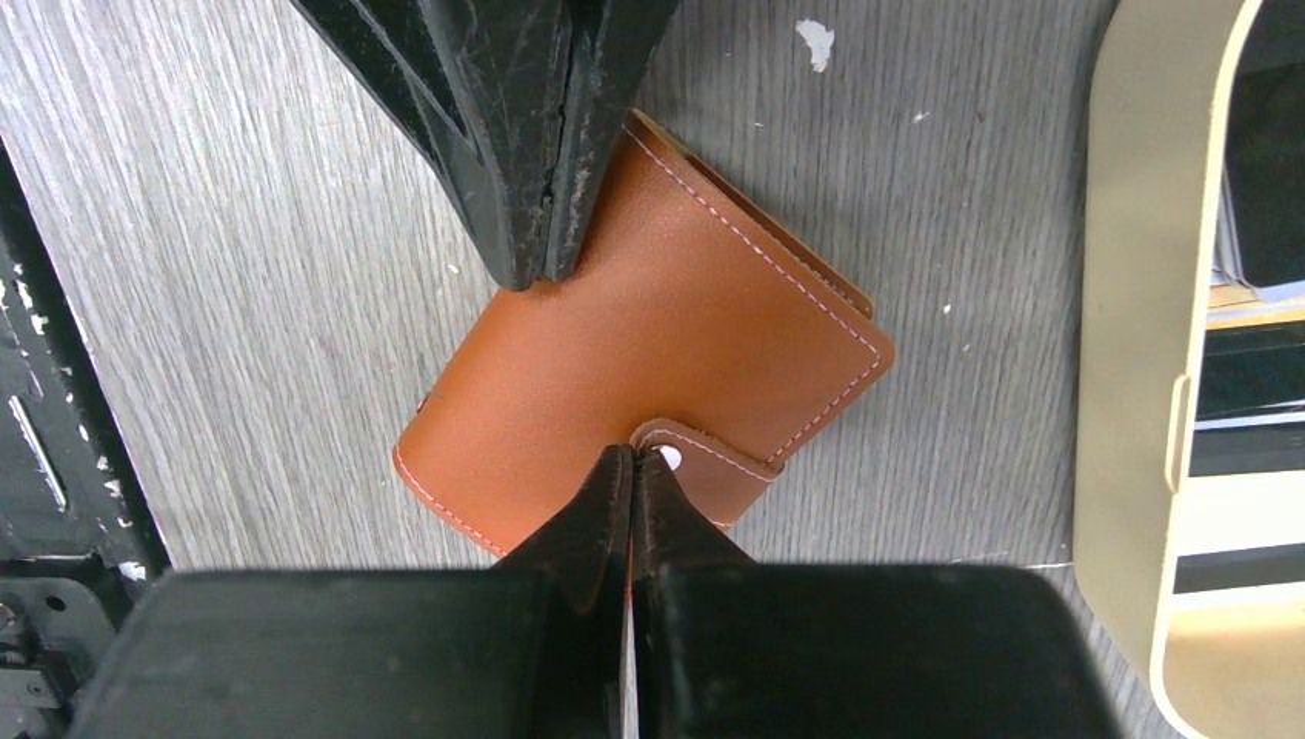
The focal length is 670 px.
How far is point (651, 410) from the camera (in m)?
0.15
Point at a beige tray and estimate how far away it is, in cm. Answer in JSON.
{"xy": [1211, 645], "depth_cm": 17.6}
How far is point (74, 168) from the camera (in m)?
0.16
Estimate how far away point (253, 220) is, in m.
0.16
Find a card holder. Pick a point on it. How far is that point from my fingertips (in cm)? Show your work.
Where the fingertips would meet: at (630, 458), depth: about 14.9 cm
Card holder: at (704, 345), depth: about 14.2 cm
Ahead = object depth - fingertip depth = 14.2 - 14.9 = -0.7 cm
Right of the fingertips: about 1.6 cm
Down from the fingertips: about -2.5 cm
Straight-line distance = sqrt(ahead^2 + right^2 + down^2) = sqrt((-0.7)^2 + 1.6^2 + (-2.5)^2) = 3.0 cm
